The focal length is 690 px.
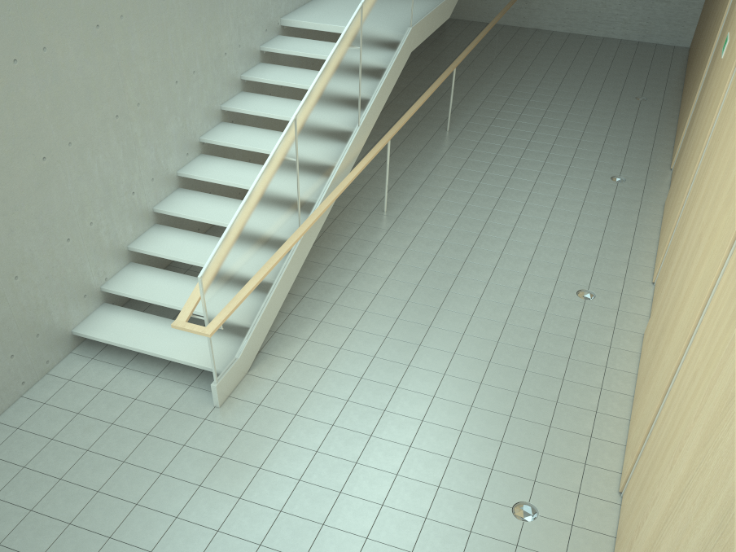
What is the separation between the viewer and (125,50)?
21.0 ft

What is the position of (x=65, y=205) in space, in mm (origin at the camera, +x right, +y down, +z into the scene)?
(-2426, -539, 5871)

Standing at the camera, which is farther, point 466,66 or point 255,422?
point 466,66

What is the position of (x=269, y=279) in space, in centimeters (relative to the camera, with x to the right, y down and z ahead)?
(-84, 4, 610)

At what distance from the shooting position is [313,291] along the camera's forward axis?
7.06 meters

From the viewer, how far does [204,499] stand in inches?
184

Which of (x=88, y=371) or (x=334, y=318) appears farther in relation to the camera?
(x=334, y=318)

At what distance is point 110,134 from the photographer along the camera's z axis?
6316 mm

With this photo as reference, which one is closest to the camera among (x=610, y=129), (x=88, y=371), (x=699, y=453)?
(x=699, y=453)

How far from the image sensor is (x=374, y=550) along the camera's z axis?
14.2ft

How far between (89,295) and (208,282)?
177 cm

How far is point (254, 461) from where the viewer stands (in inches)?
197

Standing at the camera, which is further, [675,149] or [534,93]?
[534,93]

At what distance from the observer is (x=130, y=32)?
6439mm

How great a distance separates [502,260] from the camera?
7708 mm

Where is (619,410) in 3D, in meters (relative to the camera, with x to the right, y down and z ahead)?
(2.07, 1.08, 5.65)

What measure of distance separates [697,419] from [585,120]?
8.81m

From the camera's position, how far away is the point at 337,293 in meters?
7.05

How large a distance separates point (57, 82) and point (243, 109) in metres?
2.46

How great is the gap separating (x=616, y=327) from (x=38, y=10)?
209 inches

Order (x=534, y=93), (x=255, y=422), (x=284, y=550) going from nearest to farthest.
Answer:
(x=284, y=550)
(x=255, y=422)
(x=534, y=93)

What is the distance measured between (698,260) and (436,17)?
560cm

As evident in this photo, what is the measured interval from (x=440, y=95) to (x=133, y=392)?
796cm
